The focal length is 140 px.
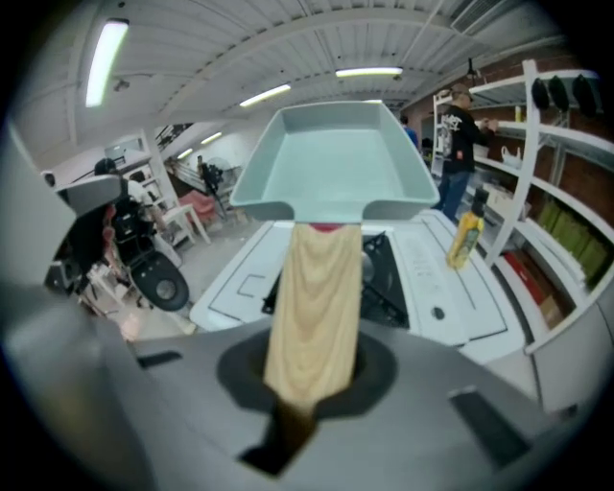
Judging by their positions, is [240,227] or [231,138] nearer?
[240,227]

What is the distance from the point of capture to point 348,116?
174mm

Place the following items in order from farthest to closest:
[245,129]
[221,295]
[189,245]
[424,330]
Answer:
[245,129]
[189,245]
[221,295]
[424,330]

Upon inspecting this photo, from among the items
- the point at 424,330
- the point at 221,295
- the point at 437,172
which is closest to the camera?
the point at 424,330

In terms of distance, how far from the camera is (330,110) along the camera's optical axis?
0.17 metres

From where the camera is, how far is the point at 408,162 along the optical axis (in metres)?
0.13

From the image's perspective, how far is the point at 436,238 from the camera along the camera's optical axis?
40.3cm

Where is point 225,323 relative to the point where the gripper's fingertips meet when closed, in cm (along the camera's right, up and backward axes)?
(-19.6, -14.3, -18.8)

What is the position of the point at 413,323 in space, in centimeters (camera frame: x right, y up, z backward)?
(14.5, -11.4, -16.1)

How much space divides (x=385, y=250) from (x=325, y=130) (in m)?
0.25

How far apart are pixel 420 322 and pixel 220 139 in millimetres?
6520

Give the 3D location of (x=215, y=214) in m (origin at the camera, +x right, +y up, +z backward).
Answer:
(-2.269, 0.674, -3.081)

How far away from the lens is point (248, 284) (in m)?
0.39

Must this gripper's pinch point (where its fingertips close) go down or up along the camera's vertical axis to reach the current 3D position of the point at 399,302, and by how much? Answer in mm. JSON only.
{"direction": "down", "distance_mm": 38}

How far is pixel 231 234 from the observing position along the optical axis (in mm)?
2529

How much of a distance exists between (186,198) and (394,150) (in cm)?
404.1

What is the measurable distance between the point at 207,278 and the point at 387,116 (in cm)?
220.7

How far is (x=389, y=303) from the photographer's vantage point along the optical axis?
0.18 meters

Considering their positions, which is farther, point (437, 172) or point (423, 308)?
point (437, 172)

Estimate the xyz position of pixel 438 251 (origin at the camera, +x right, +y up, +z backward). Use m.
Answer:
(0.392, -0.028, -0.356)

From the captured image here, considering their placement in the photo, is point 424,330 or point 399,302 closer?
point 424,330

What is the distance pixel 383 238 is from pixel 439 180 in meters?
2.97

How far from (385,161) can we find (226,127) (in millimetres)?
6272

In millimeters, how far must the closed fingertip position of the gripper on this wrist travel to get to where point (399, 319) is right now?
156

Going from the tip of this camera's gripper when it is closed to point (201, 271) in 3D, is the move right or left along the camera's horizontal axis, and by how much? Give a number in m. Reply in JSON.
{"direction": "left", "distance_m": 1.552}

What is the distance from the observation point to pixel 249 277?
0.41 meters

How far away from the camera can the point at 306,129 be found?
0.634 feet
